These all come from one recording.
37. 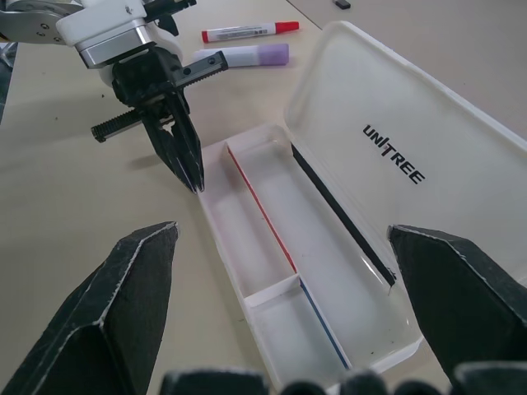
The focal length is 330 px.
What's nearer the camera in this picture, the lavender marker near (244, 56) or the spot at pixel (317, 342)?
the spot at pixel (317, 342)
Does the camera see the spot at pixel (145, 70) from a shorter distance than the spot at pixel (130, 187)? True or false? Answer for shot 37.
true
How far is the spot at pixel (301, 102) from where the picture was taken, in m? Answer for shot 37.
0.262 metres
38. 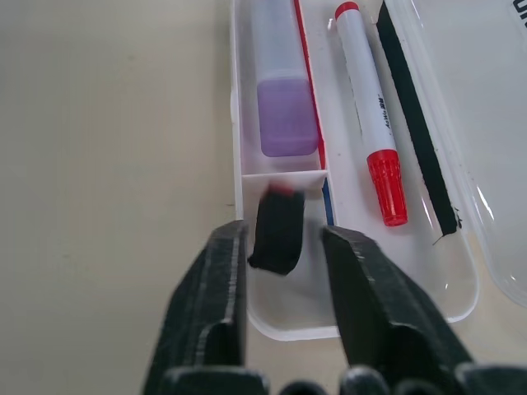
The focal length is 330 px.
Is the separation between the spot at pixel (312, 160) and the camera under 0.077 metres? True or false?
false
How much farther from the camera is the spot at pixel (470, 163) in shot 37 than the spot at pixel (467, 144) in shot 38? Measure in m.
0.030 metres
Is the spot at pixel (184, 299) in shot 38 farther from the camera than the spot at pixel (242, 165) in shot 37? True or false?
false
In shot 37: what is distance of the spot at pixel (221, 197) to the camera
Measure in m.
0.241 metres
